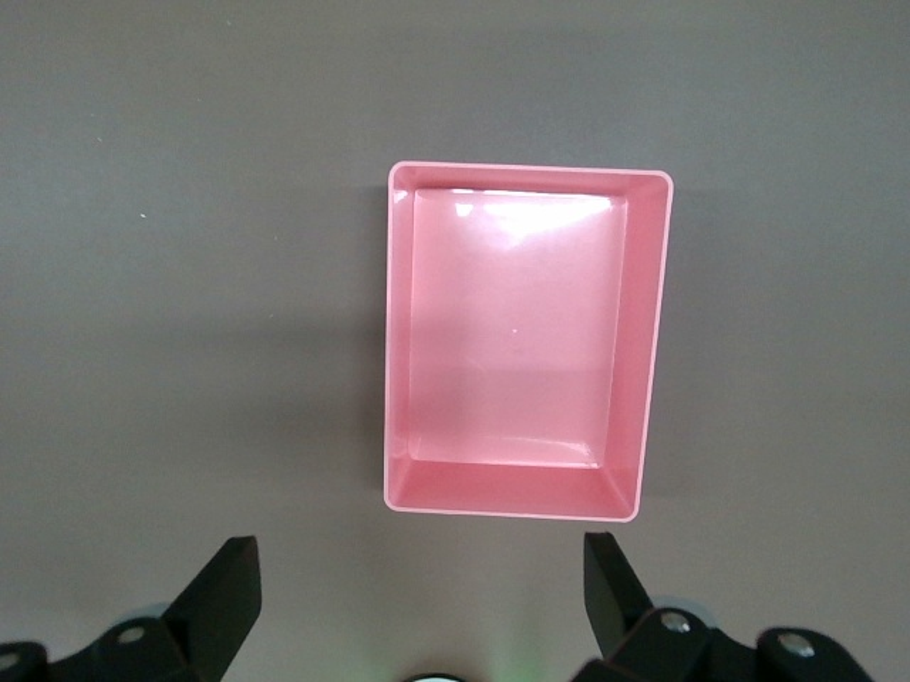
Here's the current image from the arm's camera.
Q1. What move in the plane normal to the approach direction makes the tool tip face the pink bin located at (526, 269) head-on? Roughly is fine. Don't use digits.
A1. Right: three inches, then up: three inches.

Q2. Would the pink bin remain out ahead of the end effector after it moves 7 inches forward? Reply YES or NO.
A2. YES.

